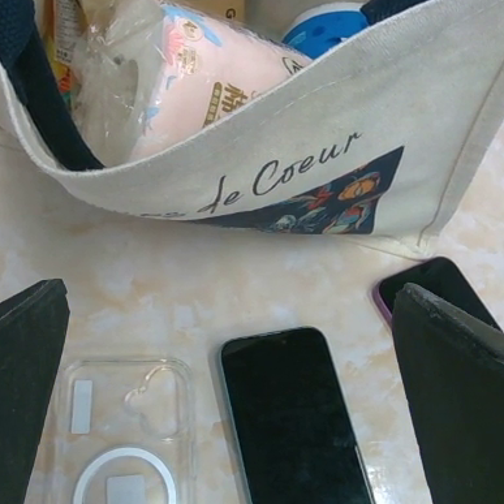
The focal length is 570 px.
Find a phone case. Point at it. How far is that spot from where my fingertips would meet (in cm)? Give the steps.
Where the fingertips would meet: at (223, 299), depth ≈ 14.9 cm
Phone case: at (124, 433), depth ≈ 32.0 cm
Forward = object depth − fingertip depth = 32.0 − 14.9 = 17.1 cm
Right of the fingertips ≈ -5.7 cm
Down from the fingertips ≈ 9.9 cm
Total distance = √(forward² + right² + down²) = √(17.1² + (-5.7)² + 9.9²) = 20.6 cm
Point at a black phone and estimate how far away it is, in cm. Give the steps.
Position in the image: (309, 491)
Opposite edges: (239, 453), (352, 428)
Span in pixels = √((352 − 239)² + (453 − 428)²) = 116 px
Physical span ≈ 7.0 cm
Distance = focal length × physical span / span in pixels = 570 × 7.0 / 116 = 34.4 cm
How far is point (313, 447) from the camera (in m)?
0.33
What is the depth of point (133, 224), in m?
0.39
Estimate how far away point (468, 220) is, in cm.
43.7
